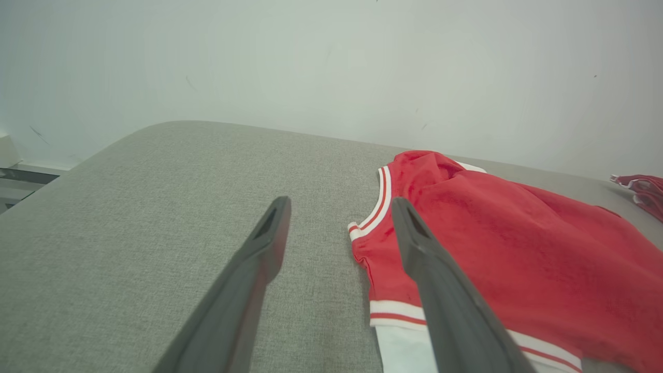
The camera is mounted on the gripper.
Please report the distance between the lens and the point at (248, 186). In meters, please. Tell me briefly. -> Roughly 0.291 m from the viewpoint.
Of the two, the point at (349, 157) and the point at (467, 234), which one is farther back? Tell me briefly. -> The point at (349, 157) is the more distant one.
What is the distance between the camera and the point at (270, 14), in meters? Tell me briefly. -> About 0.519 m from the camera.
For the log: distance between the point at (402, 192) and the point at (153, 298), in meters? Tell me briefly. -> Close to 0.255 m.
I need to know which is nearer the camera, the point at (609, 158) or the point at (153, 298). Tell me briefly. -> Looks like the point at (153, 298).
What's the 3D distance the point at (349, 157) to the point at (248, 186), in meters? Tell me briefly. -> 0.163 m
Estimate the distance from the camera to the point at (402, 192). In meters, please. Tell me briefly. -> That's 0.292 m.
